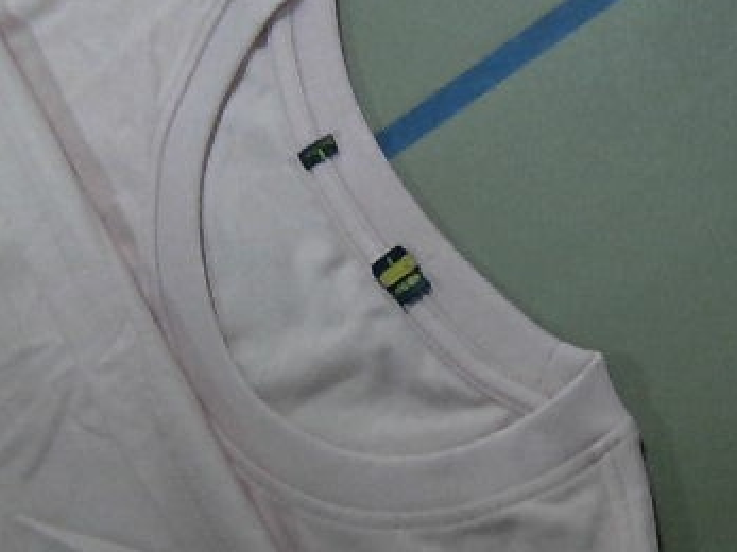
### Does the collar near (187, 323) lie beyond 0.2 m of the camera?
yes

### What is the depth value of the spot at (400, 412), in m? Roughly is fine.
0.27

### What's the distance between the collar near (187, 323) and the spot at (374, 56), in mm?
99

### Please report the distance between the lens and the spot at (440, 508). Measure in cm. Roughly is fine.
26

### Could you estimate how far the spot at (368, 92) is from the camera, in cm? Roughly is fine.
30

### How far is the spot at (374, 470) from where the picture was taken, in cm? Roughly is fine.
27

